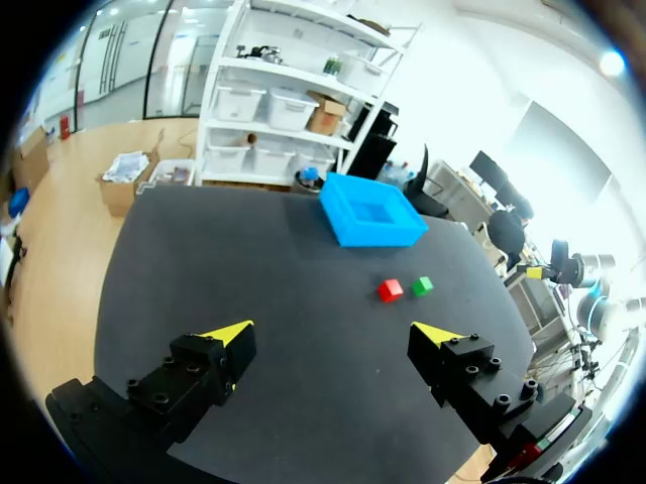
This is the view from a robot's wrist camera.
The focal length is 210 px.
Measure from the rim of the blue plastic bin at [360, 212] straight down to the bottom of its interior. 3 inches
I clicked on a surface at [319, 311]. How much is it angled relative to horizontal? 0°
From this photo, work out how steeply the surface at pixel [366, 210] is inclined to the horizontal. 4°
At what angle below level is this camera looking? 42°
